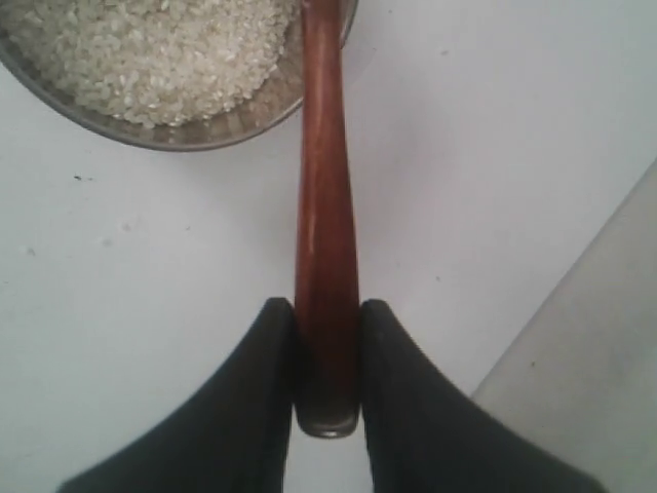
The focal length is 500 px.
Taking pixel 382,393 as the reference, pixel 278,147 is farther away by 20.2 centimetres.
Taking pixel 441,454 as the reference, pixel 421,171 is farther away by 27.3 centimetres.
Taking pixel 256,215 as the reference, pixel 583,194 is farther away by 13.4 centimetres.
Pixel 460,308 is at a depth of 39.6 centimetres.
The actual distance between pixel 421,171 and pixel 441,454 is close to 28.4 centimetres.
